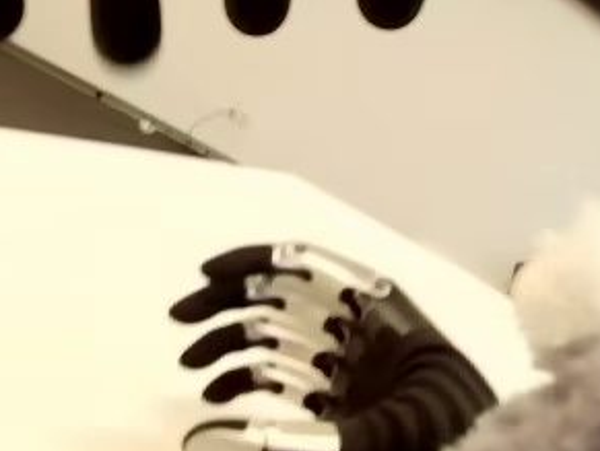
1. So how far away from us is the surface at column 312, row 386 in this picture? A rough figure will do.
13 in
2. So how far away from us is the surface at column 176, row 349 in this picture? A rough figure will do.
17 in
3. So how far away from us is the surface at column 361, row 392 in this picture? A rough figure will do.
12 in
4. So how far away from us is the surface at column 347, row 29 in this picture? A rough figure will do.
136 in
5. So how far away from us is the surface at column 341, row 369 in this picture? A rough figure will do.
12 in
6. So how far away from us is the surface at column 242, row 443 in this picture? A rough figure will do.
10 in
